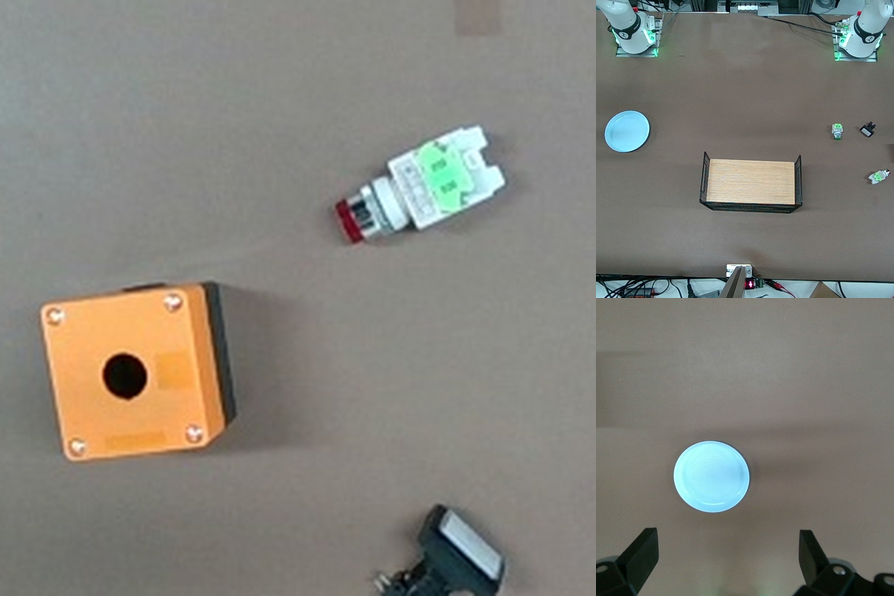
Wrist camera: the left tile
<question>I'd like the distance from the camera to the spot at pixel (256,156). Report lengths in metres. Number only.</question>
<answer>0.571</answer>
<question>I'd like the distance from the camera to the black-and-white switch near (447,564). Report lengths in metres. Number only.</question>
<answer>0.541</answer>
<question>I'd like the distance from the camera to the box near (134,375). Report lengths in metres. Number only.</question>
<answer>0.539</answer>
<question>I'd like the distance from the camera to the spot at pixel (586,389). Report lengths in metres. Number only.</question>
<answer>0.553</answer>
